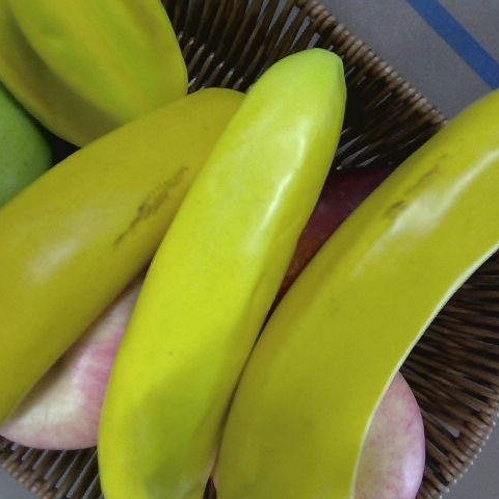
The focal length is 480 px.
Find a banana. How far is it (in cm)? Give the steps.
Pixel: (217, 269)
Edges: (158, 251), (274, 296)
Size in the image = sqrt((274 - 158)**2 + (296 - 251)**2) = 124 px
Physical size ~ 3.7 cm
Distance = focal length * physical size / size in the image = 480 * 3.7 / 124 = 14.3 cm
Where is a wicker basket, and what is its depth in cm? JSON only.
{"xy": [457, 371], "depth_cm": 21.0}
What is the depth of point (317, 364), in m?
0.13
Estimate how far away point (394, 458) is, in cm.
15.8
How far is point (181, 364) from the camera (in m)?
0.14
